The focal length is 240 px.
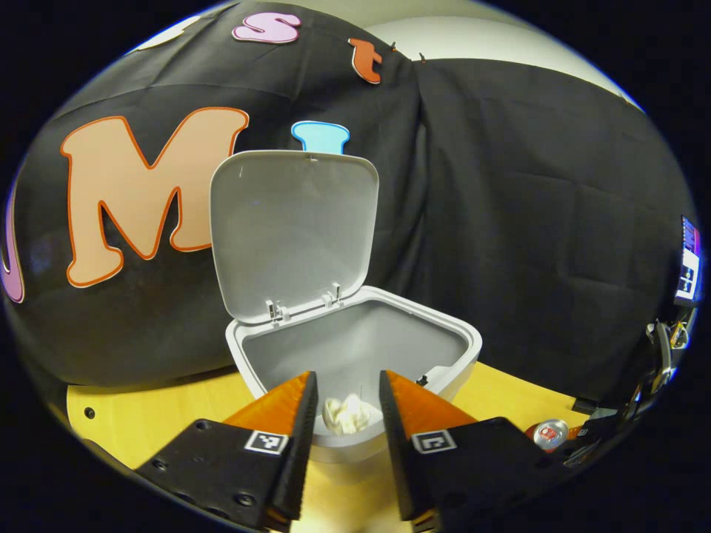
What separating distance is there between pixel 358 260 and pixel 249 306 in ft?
0.478

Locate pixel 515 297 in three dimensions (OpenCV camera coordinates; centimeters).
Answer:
(49.3, 10.4, 60.7)

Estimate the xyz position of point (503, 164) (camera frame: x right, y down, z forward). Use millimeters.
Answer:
(431, -336, 528)

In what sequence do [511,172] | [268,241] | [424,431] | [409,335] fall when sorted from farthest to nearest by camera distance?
[511,172]
[409,335]
[268,241]
[424,431]

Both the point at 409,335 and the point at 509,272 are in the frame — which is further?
the point at 509,272

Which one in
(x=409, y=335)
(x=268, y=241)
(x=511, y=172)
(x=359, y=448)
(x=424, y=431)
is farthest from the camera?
(x=511, y=172)

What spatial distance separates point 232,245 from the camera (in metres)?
0.193

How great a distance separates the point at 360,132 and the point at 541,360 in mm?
971

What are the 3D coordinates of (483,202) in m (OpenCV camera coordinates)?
(0.363, -0.208, 0.582)

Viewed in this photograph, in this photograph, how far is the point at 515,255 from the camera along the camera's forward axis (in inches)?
22.66

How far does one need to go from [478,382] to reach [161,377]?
2.254ft

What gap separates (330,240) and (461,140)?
0.631 metres

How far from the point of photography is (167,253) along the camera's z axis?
292 mm

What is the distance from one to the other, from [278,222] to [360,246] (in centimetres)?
11.0

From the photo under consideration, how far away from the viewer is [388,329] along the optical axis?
0.307m

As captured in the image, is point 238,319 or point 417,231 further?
point 417,231

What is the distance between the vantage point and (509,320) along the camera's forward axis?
24.13 inches

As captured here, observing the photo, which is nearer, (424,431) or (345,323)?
(424,431)

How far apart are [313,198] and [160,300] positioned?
32.7cm

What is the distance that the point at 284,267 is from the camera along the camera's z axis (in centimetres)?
23.8

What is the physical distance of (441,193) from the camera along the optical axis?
2.169 ft

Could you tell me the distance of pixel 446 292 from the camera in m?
0.695

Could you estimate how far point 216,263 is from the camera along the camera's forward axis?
0.618 feet
